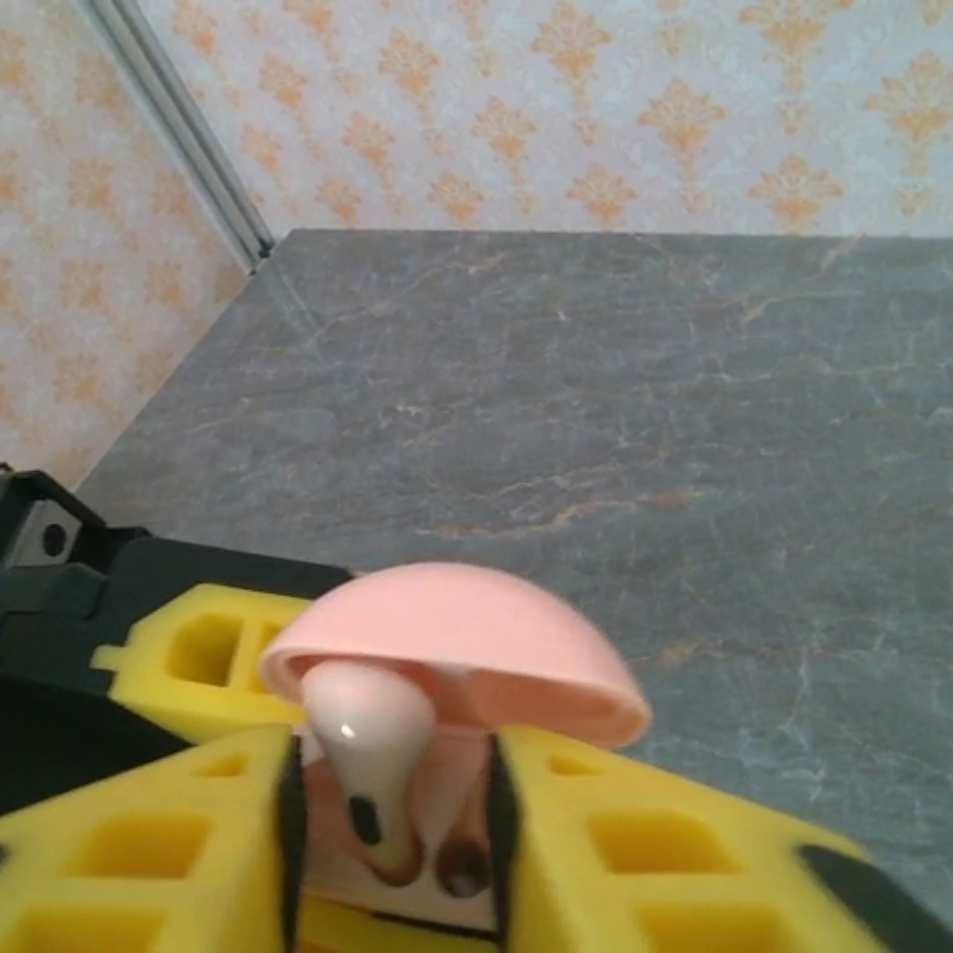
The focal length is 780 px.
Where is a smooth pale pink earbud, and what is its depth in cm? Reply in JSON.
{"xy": [374, 719], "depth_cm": 9.0}
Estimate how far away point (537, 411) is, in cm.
55.3
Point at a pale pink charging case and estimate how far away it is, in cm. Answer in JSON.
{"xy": [497, 650], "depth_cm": 8.9}
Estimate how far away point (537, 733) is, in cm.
8.6
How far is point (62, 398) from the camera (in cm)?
76.9
